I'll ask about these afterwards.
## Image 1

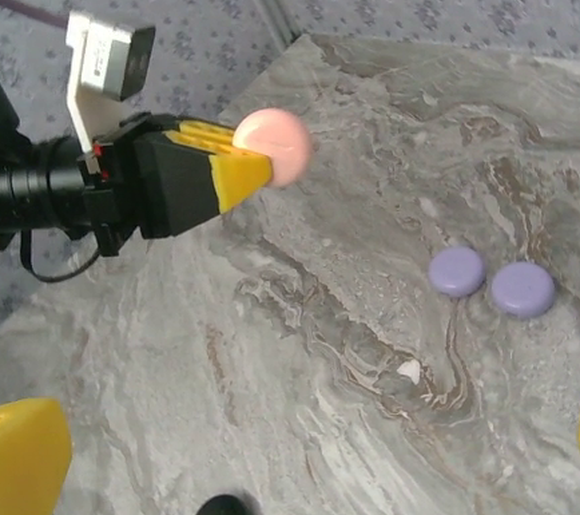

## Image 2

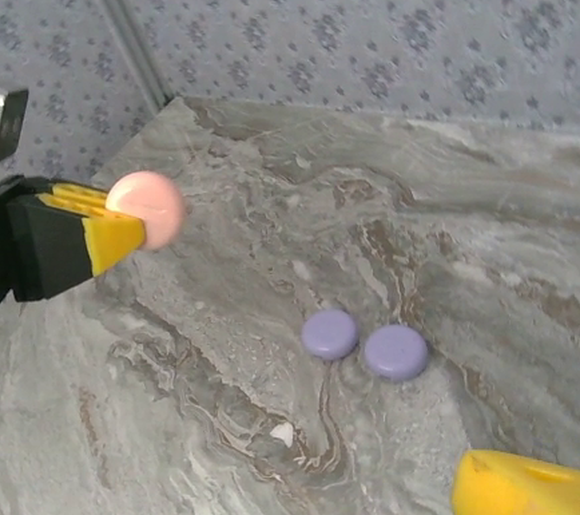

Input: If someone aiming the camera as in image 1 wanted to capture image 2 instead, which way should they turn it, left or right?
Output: Right.
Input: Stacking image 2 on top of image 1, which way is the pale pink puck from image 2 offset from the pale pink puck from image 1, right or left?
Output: Left.
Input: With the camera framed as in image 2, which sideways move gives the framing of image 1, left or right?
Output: Left.
